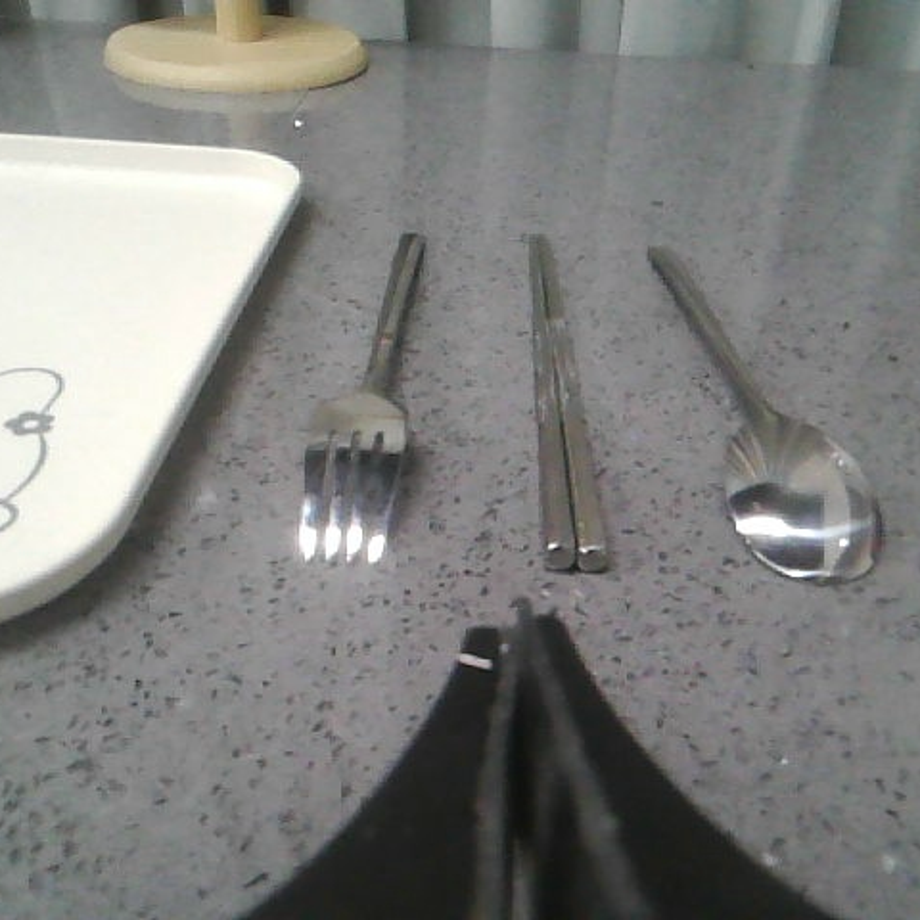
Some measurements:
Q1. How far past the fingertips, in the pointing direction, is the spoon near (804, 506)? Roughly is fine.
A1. 5 in

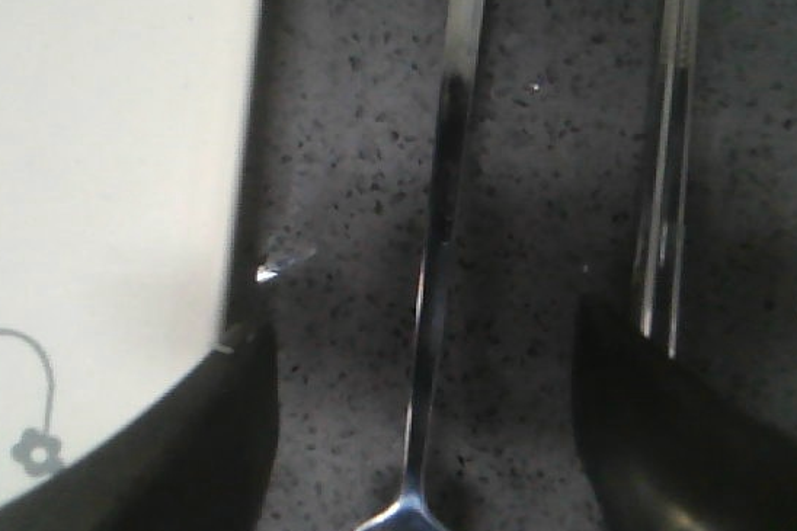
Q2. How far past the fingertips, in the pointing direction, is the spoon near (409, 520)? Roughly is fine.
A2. 1 in

